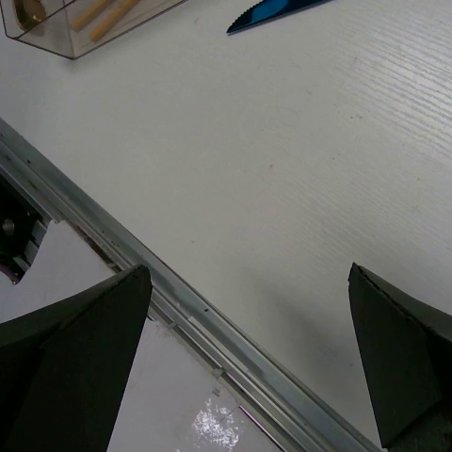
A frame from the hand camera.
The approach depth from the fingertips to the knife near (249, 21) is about 23.5cm.
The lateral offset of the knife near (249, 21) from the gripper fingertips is 0.8cm to the left.
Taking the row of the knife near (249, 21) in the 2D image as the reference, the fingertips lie below it.
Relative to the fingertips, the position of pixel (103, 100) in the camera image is higher.
